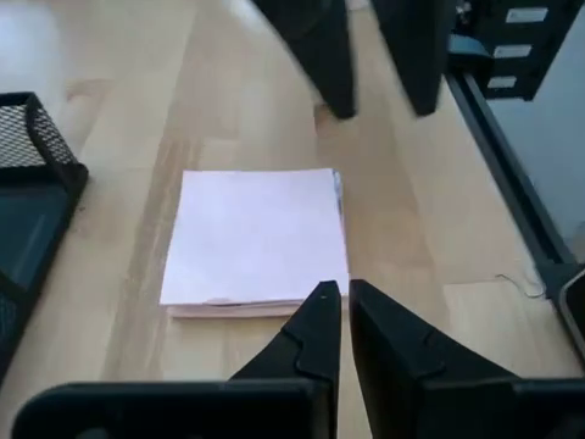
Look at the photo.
Seen from the camera, point [262, 366] lies at a depth of 6.1 cm.
Checking point [312, 77] against point [443, 190], the one with less depth is point [312, 77].
The picture puts point [572, 134] at a depth of 134.7 cm.
From the viewpoint of this photo, point [258, 235] is 17.8 cm away.
